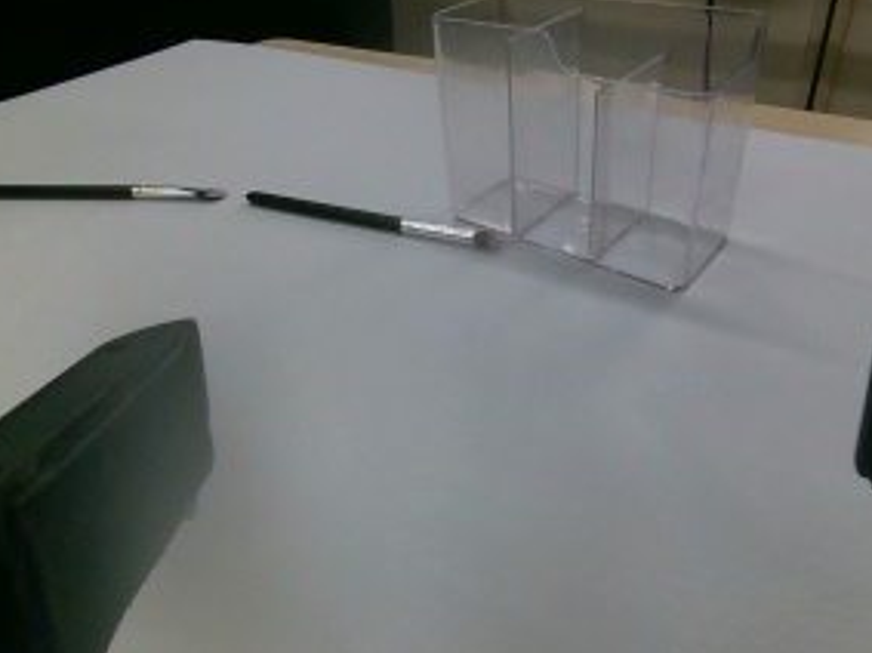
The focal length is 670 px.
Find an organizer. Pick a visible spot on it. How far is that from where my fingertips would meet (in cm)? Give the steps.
Where the fingertips would meet: at (523, 336), depth ≈ 11.2 cm
Organizer: at (596, 84), depth ≈ 25.5 cm
Ahead = object depth − fingertip depth = 25.5 − 11.2 = 14.3 cm
Right of the fingertips ≈ 3.9 cm
Down from the fingertips ≈ -8.8 cm
Straight-line distance = √(ahead² + right² + down²) = √(14.3² + 3.9² + (-8.8)²) = 17.2 cm
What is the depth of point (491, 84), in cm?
28.5
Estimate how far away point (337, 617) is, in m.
0.18
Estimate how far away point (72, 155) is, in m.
0.45
